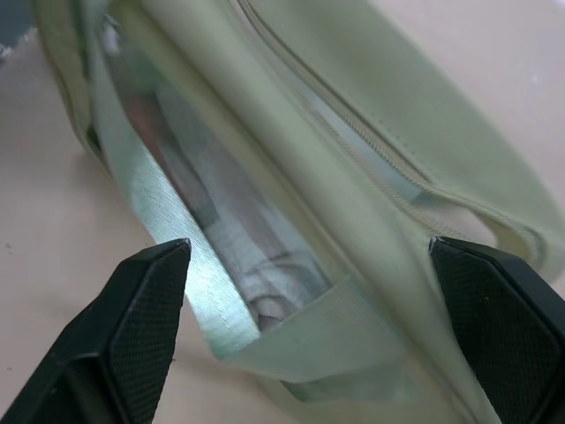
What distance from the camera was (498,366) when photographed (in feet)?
0.235

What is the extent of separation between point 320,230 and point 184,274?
3.9 cm

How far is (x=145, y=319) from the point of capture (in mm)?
68

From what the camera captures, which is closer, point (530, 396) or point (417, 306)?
point (530, 396)

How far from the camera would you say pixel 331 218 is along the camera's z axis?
0.290ft

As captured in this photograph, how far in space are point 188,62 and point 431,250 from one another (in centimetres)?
8.3

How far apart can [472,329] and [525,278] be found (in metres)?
0.017

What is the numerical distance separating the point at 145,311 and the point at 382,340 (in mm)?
60

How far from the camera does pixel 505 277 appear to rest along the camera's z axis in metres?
0.069

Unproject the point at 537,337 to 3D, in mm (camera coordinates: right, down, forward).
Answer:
(46, 22, 61)

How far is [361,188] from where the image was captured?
91 millimetres

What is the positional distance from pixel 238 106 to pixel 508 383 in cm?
8.9

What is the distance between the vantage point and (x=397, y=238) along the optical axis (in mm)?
87

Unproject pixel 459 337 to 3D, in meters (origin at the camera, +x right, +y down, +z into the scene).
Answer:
(0.042, 0.029, 0.081)

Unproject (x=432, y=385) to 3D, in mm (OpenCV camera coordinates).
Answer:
(40, 45, 89)

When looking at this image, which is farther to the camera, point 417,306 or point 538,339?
point 417,306

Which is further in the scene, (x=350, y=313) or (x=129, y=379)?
(x=350, y=313)

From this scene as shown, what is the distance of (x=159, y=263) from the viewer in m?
0.079

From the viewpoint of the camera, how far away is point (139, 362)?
0.214 feet

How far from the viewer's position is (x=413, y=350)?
8.8 centimetres

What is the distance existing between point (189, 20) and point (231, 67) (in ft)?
0.055
